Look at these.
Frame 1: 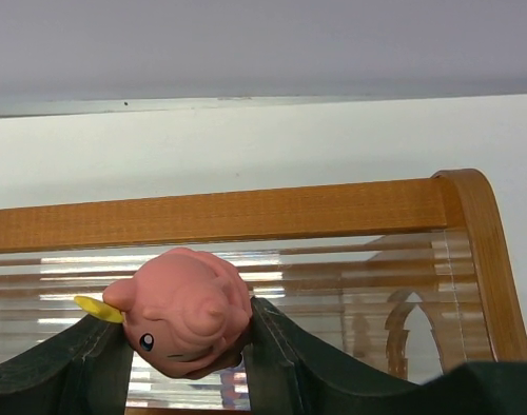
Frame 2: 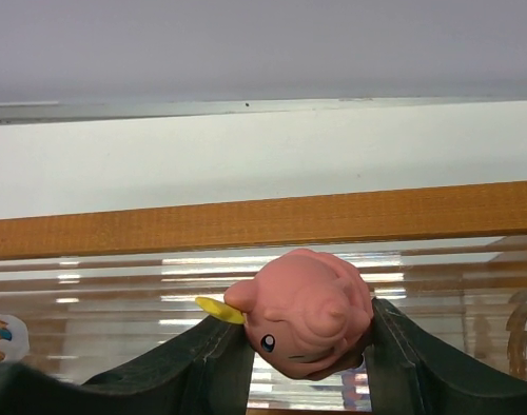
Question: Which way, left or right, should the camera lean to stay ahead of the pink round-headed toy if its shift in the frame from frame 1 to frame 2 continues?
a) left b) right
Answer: b

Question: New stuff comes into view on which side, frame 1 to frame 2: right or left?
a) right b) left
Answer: b

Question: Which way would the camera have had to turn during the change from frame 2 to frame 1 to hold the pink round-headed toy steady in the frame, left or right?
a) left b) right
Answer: a

